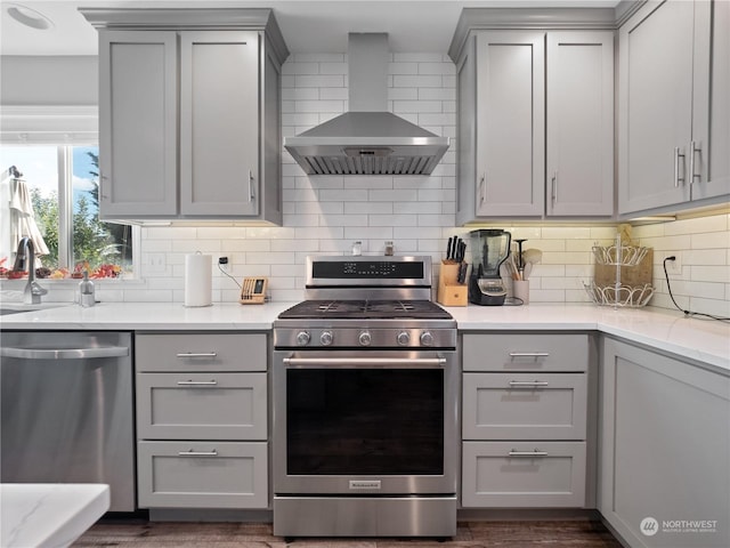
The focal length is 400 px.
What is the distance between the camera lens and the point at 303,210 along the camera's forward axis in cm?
251

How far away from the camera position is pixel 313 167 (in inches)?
93.0

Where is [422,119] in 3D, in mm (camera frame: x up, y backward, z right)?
(967, -2480, 360)

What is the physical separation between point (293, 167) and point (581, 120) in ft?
5.40

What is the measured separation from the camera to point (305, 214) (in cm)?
251

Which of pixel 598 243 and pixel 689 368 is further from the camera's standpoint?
pixel 598 243

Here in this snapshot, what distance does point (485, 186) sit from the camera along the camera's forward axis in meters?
2.10

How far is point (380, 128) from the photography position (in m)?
2.08

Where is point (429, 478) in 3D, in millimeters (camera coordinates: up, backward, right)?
(-901, -1745, 284)

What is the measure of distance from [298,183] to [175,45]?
0.95 metres

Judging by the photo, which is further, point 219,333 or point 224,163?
point 224,163

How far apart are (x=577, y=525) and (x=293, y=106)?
2720 millimetres

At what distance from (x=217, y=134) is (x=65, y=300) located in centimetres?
156

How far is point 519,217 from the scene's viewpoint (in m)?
2.12

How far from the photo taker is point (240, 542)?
1.76 metres

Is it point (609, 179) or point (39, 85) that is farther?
point (39, 85)

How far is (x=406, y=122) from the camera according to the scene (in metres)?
2.13

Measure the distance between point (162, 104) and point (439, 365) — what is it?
1.95m

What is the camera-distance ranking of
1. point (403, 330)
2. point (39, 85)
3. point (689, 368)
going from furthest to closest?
point (39, 85) → point (403, 330) → point (689, 368)

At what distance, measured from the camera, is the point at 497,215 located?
2115 millimetres

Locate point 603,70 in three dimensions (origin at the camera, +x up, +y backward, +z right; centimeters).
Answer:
(107, -209, 126)

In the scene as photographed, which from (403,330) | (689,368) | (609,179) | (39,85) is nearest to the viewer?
(689,368)

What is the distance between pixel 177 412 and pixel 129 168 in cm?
130
